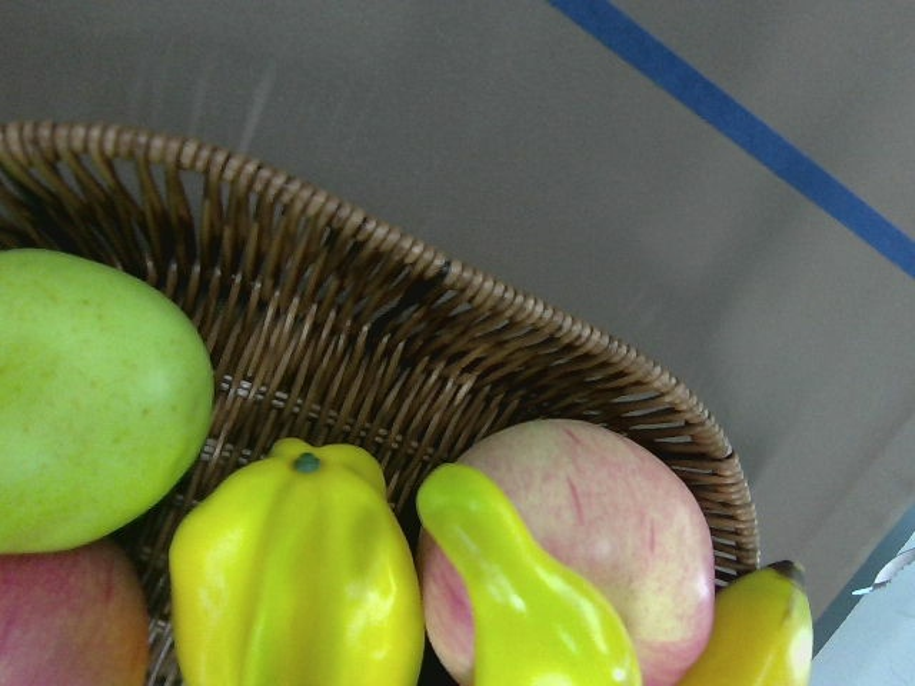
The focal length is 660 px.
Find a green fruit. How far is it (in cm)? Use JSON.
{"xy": [106, 370], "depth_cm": 14.4}
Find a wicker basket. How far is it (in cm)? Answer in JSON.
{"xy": [345, 329], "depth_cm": 20.2}
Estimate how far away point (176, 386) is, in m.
0.155
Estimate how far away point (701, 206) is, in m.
0.217
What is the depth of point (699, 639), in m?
0.170
